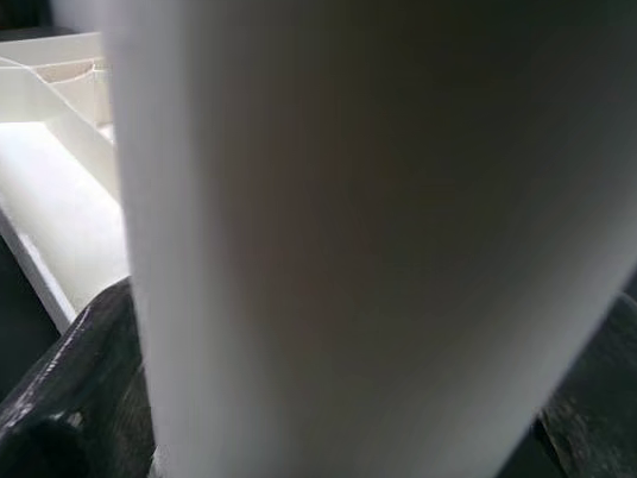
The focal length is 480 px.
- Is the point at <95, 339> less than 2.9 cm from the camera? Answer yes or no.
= No.
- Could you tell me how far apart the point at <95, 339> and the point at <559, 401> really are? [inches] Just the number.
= 2.5
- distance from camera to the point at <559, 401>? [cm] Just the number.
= 6.9
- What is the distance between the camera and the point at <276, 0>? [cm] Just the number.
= 3.7
